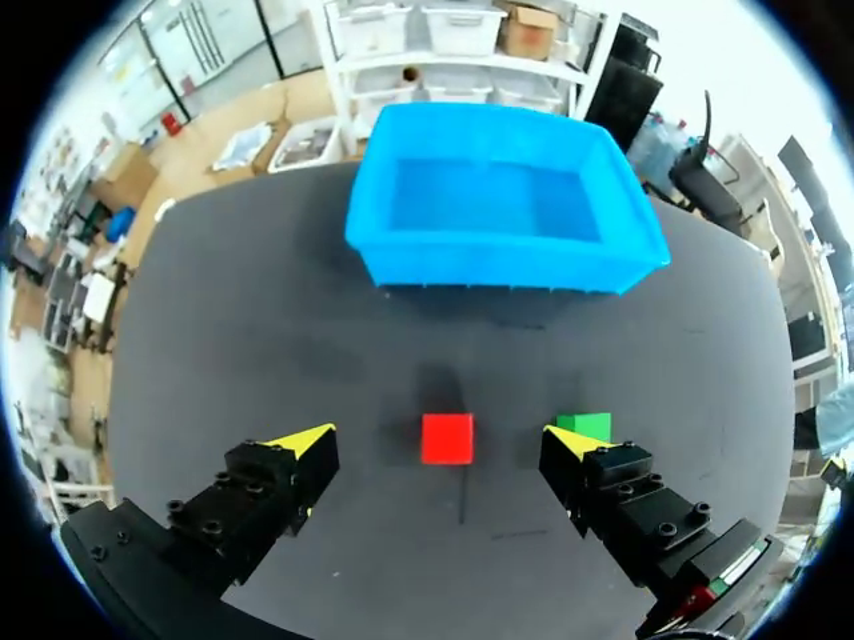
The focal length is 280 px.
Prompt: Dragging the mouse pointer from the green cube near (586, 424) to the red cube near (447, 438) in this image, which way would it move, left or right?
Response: Left

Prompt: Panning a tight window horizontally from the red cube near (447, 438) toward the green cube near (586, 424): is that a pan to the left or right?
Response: Right

